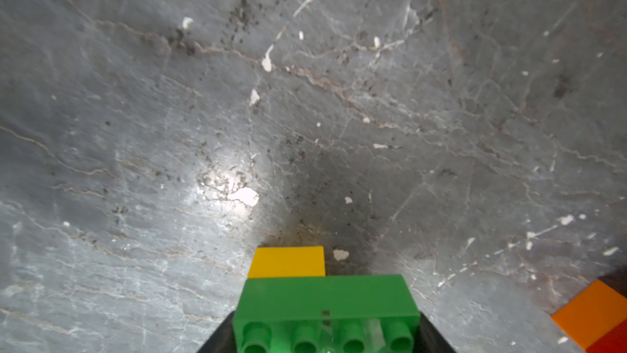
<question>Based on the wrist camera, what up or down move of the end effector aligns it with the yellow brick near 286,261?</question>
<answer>up by 1.5 centimetres</answer>
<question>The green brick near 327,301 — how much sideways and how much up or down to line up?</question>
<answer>left by 0.2 centimetres, then up by 0.7 centimetres</answer>
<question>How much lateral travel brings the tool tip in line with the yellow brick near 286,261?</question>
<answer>left by 1.9 centimetres</answer>
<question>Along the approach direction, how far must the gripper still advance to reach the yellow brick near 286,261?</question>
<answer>1.5 centimetres</answer>
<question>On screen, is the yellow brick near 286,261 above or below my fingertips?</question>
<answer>above</answer>
